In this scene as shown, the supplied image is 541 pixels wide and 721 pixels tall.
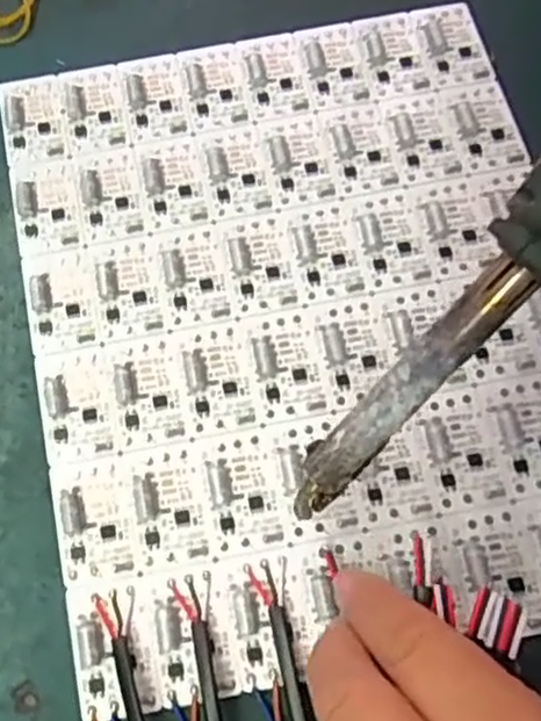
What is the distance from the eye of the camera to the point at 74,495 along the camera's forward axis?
0.25m

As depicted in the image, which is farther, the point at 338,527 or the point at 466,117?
the point at 466,117

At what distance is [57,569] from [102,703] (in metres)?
0.04

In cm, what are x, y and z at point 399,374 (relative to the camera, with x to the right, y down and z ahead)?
(3.5, 0.3, 21.9)

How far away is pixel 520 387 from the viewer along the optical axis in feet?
0.94

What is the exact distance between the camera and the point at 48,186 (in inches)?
11.06

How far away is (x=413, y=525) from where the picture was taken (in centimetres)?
26.9

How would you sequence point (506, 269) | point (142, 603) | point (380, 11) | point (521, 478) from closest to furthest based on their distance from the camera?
point (506, 269), point (142, 603), point (521, 478), point (380, 11)

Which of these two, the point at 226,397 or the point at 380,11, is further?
the point at 380,11

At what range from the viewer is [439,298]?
0.29 m

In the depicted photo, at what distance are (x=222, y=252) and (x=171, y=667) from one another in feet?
0.47

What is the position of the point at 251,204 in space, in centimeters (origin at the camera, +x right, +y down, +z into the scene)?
(-0.9, -6.2, 29.1)

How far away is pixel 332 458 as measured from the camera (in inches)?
8.90

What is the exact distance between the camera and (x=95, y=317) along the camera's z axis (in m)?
0.27

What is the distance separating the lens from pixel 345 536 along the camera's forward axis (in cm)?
26.6

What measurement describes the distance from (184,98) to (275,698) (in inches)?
8.72

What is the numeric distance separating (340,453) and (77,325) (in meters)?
0.11

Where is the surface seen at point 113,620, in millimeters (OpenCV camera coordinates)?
(-53, 84, 248)

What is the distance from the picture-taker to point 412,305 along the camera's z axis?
11.36 inches

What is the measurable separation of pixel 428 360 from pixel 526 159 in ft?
0.44

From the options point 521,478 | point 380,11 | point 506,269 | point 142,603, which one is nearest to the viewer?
point 506,269

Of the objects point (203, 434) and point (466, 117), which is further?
point (466, 117)

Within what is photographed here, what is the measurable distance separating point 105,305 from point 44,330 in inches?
0.96
